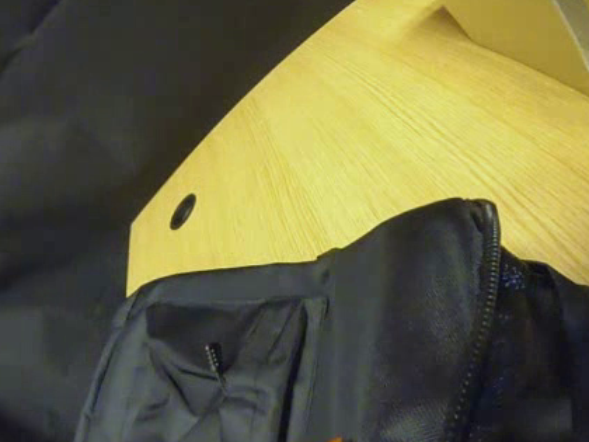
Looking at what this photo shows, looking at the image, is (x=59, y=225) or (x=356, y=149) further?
(x=59, y=225)

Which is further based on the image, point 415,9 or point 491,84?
point 415,9

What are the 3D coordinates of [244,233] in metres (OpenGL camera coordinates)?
(-0.048, -0.013, -0.428)

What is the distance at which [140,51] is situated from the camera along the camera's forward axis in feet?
1.771

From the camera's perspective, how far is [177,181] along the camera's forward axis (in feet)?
2.154

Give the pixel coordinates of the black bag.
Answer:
(358,361)

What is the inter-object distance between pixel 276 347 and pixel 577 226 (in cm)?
18.4

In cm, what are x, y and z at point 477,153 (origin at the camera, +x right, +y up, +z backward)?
(11.7, 5.2, -27.1)

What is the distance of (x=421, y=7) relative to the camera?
1.431 ft

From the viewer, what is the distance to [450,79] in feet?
1.101

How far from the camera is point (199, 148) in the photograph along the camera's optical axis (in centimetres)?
65.7

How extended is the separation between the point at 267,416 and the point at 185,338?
0.348ft

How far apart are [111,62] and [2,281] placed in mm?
474

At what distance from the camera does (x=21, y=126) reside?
54.2 centimetres

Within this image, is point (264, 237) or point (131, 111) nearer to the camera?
point (264, 237)

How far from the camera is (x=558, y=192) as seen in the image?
0.701 ft

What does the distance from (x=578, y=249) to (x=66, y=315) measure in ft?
2.686

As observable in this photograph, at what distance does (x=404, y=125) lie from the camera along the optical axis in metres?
0.344
